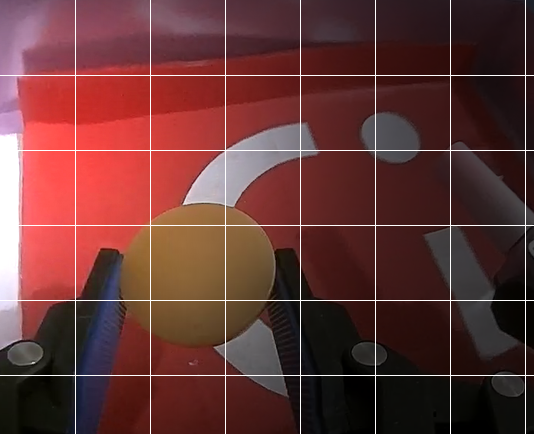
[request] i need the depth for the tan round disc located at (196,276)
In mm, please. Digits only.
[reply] 105
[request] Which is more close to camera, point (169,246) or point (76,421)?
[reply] point (76,421)
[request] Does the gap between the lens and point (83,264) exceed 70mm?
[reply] Yes.
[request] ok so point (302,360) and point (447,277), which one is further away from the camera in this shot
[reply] point (447,277)
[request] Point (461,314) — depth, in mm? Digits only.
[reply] 188
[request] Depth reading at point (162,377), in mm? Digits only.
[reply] 154
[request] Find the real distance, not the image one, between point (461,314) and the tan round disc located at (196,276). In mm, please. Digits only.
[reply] 132
